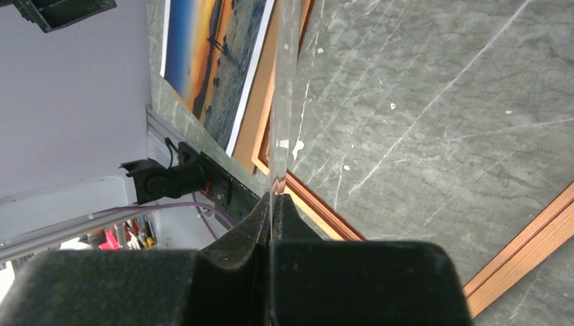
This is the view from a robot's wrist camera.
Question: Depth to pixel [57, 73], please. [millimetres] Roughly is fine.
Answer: About 622 mm.

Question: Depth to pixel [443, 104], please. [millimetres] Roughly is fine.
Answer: About 269 mm.

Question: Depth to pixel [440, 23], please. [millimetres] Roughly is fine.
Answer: About 255 mm.

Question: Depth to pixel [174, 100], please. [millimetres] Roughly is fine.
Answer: About 663 mm.

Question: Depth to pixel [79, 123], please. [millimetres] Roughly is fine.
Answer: About 696 mm.

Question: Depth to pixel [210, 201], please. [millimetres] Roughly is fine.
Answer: About 645 mm.

